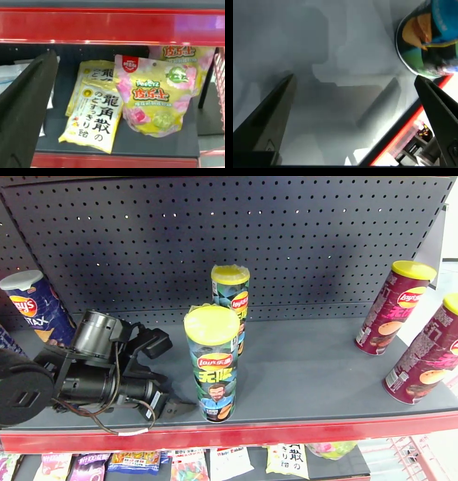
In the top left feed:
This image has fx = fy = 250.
**Tell me the actual length of the yellow snack bag @ (95, 114). Answer in cm. Leave out the unit.**
18.2

**the yellow snack bag @ (95, 114), width
Answer in cm. Leave out the unit.**
11.7

